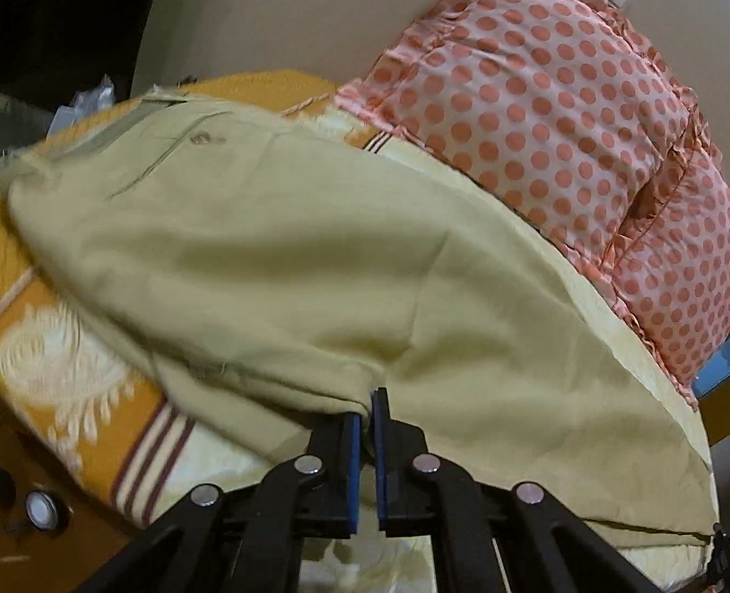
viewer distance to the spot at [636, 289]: 44 cm
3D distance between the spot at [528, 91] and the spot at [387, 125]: 21 cm
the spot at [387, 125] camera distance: 42 cm
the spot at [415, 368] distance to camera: 14 cm
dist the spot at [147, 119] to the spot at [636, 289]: 70 cm
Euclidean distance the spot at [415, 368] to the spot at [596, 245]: 47 cm
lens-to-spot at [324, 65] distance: 50 cm
